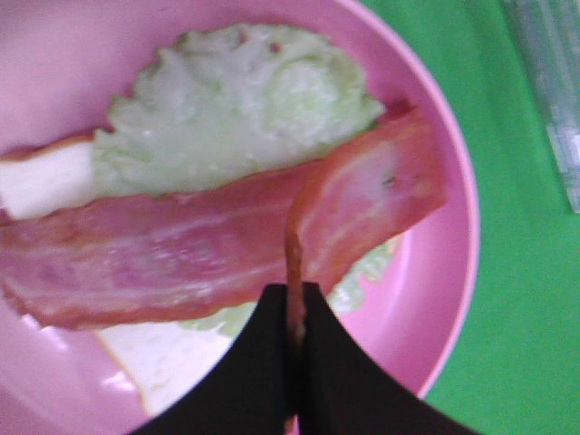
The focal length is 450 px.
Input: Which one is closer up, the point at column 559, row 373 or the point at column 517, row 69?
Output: point at column 517, row 69
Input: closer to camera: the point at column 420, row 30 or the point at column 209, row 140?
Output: point at column 209, row 140
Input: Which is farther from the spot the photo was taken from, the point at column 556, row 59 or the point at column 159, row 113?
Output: point at column 556, row 59
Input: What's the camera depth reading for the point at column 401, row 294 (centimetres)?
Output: 20.2
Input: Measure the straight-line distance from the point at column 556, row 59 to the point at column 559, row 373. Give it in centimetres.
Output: 17.4
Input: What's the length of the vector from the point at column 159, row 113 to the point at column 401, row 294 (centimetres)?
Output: 13.0
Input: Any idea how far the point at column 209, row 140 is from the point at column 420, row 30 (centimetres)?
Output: 11.1
